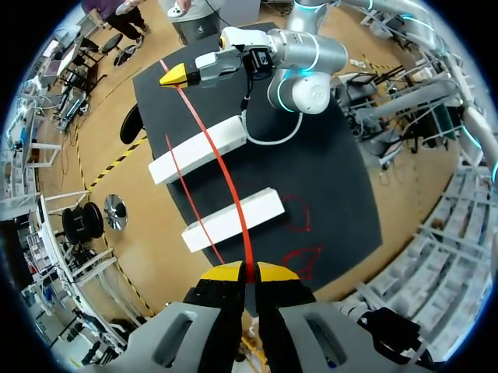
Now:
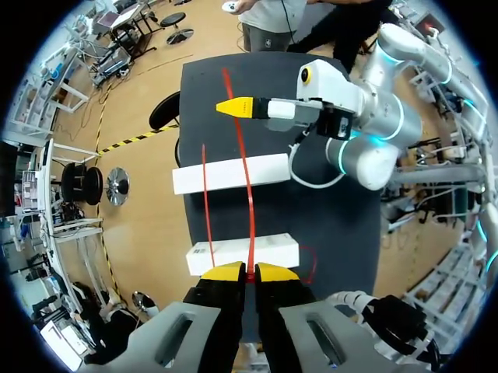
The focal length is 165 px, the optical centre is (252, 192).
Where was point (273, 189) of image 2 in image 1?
[241, 152]
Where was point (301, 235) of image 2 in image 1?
[280, 184]
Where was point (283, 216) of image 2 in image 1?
[259, 173]
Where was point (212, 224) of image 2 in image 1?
[196, 202]
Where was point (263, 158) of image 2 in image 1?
[220, 124]
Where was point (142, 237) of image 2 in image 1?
[153, 249]
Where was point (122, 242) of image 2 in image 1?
[137, 262]
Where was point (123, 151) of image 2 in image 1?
[109, 178]
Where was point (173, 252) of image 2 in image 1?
[185, 251]
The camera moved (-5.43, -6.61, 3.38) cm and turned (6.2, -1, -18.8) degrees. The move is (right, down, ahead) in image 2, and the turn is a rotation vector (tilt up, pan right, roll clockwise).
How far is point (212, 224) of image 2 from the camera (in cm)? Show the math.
Same point in image 1: (196, 202)
Lens distortion: small
Corrected for the turn = (196, 202) rotated by (-6.2, 1, 18.8) degrees = (196, 201)
Shift in y = 201 − 224 = -23 px
Pixels from centre = 201 − 192 = 9 px
Depth = (focal length × move down − pixels from centre × move ahead) ÷ shift = (165 × (-6.61) − 9 × 3.38) ÷ (-23) = (-1090.65 − 30.42) ÷ (-23) = -1121.07 ÷ (-23) = 48.7 cm
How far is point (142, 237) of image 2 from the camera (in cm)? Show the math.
Same point in image 1: (153, 249)
Lens distortion: too large to triangulate
Depth by eye ≈ 122.5 cm
